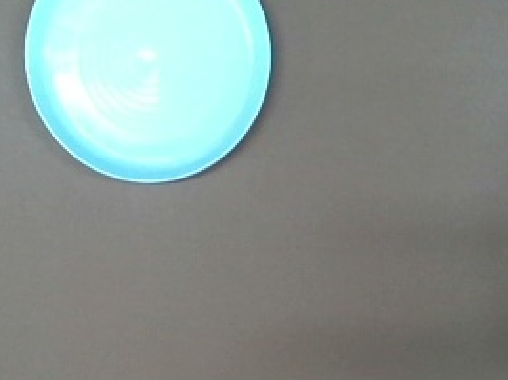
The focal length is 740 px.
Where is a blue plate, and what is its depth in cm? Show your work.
Position in the image: (149, 35)
Opposite edges: (25, 55), (270, 55)
Apparent size = 270 - 25 = 245 px
Physical size ~ 18.5 cm
Distance from the camera = focal length * physical size / apparent size = 740 * 18.5 / 245 = 55.9 cm
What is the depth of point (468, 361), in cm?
61.3
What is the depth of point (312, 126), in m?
0.580
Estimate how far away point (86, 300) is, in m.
0.608
